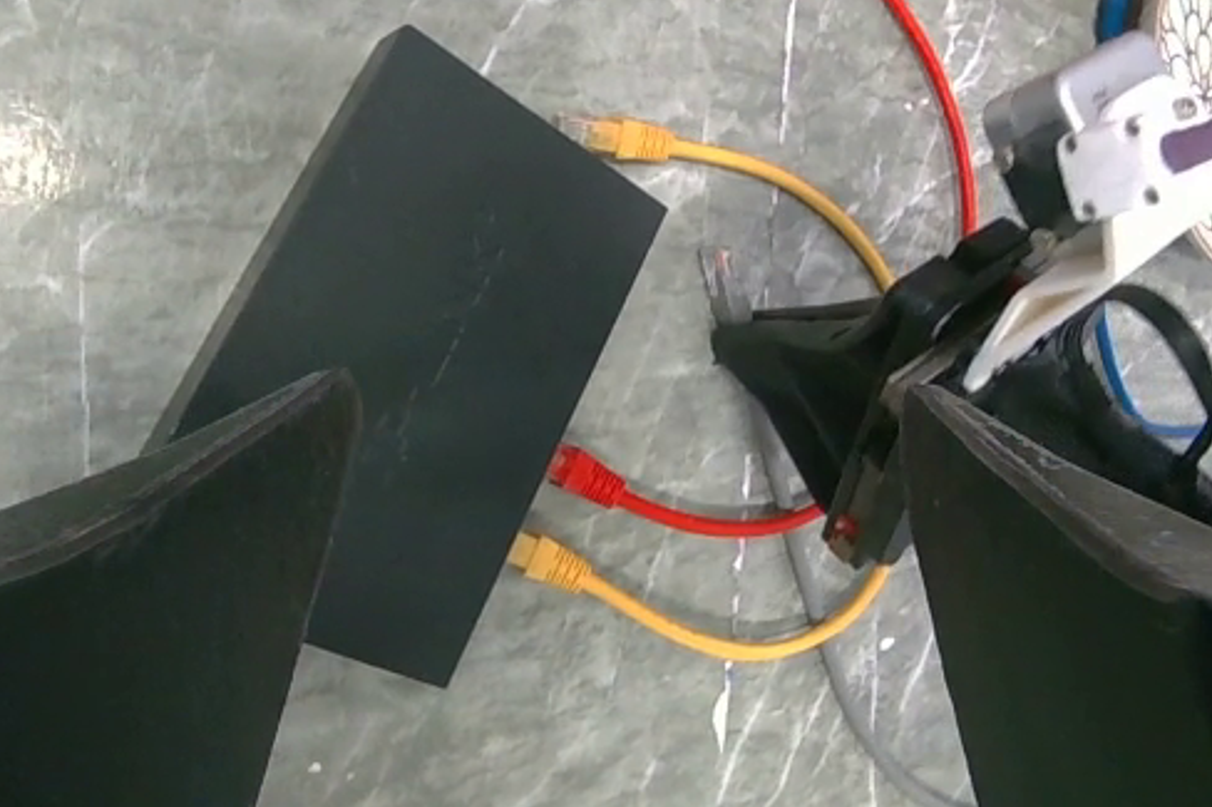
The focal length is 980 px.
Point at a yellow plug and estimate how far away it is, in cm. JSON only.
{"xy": [537, 554], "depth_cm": 29.6}
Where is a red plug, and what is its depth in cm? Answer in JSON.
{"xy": [587, 475], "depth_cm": 30.7}
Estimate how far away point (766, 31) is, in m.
0.369
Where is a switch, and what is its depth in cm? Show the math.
Location: (430, 351)
Edge pixels: (246, 271), (556, 443)
Span in the image = √((556 - 246)² + (443 - 271)²) = 355 px
Real span ≈ 10.0 cm
Depth = focal length · real span / span in the image = 980 · 10.0 / 355 = 27.6 cm
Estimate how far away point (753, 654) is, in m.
0.352
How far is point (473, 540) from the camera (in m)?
0.277
